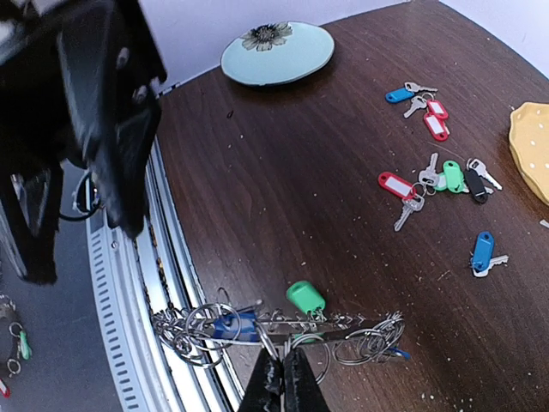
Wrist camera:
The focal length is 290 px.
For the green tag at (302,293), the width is 2.5 centimetres.
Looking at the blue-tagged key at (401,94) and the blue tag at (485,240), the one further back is the blue-tagged key.
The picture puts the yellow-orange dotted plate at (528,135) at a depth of 30.7 centimetres.
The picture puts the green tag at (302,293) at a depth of 27.7 centimetres.
